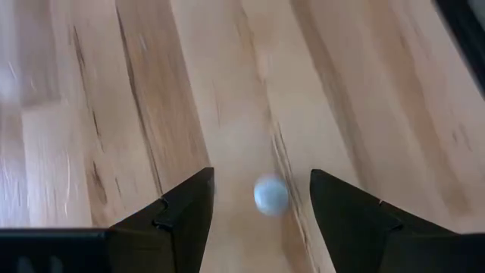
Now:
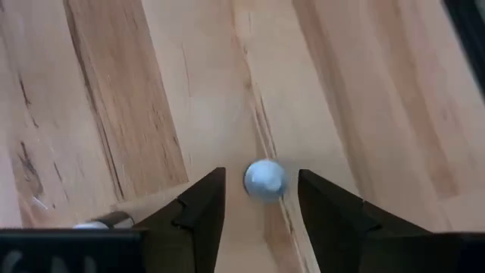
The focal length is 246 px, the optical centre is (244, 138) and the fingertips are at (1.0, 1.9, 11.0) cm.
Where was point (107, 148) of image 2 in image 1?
[154, 167]
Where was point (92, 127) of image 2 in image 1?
[143, 150]
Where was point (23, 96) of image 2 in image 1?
[96, 130]
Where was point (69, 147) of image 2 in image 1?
[126, 166]
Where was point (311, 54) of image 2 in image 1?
[323, 85]
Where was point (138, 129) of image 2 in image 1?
[178, 152]
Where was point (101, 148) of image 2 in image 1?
[150, 167]
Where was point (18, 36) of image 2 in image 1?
[93, 81]
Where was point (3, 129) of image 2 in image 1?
[81, 153]
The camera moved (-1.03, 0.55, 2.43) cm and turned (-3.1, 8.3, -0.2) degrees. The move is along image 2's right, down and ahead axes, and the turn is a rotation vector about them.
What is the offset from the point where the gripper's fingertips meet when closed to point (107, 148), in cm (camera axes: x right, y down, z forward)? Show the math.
Match in image 1: (154, 167)
Lens distortion: small
Corrected for the turn = (154, 167) rotated by (3.1, -8.3, 0.2) degrees = (112, 155)
Shift in y = 155 - 148 = 7 px, too small to triangulate
Estimated depth ≈ 13.3 cm
Right of the camera = (x - centre x) · depth / focal length = (107 - 244) · 13.3 / 246 = -7.4 cm
Down from the camera = (y - centre y) · depth / focal length = (148 - 138) · 13.3 / 246 = 0.5 cm
From the fingertips = (right, down, depth) - fingertips = (-7.4, 0.5, 13.3) - (1.0, 1.9, 11.0) = (-8.4, -1.4, 2.3) cm
Would closing now pinch that exact spot? no
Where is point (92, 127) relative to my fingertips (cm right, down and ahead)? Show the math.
Match in image 1: (143, 150)
Lens distortion: small, but the shift is too small to rely on once the turn is undone
Estimated depth ≈ 13.4 cm
Right of the camera = (x - centre x) · depth / focal length = (92 - 244) · 13.4 / 246 = -8.3 cm
Down from the camera = (y - centre y) · depth / focal length = (127 - 138) · 13.4 / 246 = -0.6 cm
From the fingertips = (right, down, depth) - fingertips = (-8.3, -0.6, 13.4) - (1.0, 1.9, 11.0) = (-9.3, -2.5, 2.4) cm
Would closing now pinch that exact spot? no
